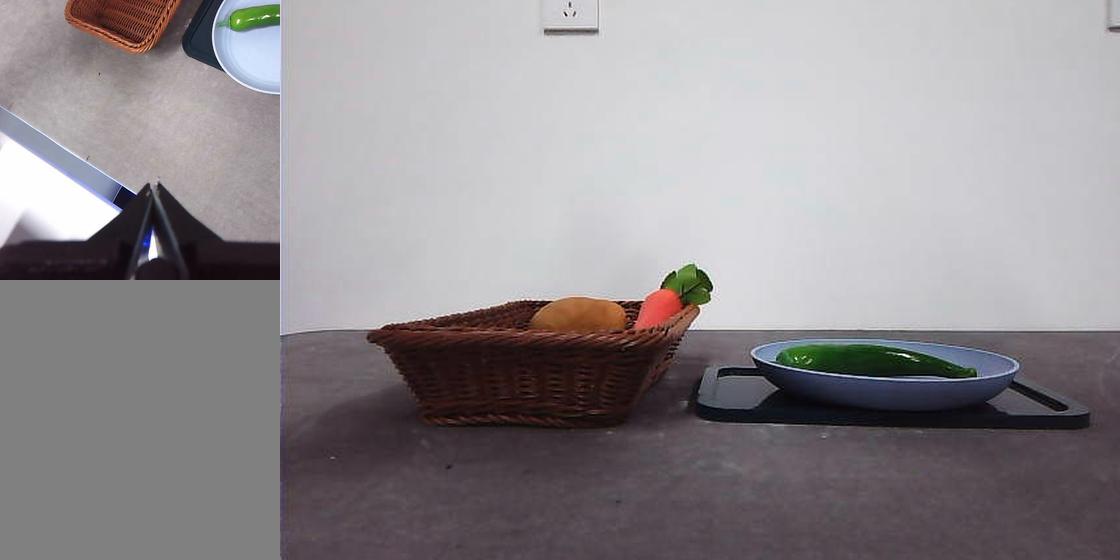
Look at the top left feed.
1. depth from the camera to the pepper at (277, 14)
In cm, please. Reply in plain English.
36.1 cm.
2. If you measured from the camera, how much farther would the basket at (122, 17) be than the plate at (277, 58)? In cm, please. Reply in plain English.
Depth difference is 11.4 cm.
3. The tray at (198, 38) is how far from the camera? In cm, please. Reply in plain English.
43.2 cm or so.
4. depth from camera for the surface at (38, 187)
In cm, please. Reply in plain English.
It's 49.7 cm away.
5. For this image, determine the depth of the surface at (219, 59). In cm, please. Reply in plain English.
It's about 38.5 cm away.
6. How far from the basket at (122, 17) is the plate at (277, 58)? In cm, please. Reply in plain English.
28.0 cm or so.
